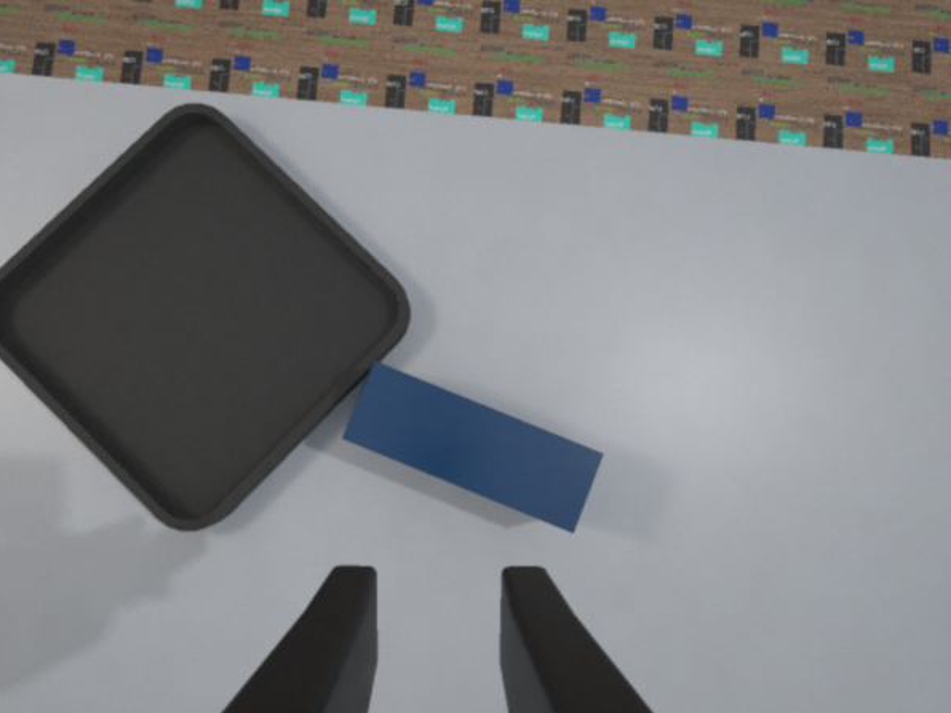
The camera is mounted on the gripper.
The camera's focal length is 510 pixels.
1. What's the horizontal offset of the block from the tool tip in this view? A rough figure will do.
2 centimetres right
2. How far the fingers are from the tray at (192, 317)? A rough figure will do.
34 centimetres
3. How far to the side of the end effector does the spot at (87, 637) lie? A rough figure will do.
25 centimetres left
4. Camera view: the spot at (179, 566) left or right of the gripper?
left
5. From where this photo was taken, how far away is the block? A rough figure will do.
31 centimetres
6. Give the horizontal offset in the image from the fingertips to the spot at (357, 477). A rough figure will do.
6 centimetres left
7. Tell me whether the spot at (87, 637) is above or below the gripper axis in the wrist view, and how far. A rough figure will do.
16 centimetres down
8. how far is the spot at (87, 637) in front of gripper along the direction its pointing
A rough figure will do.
23 centimetres
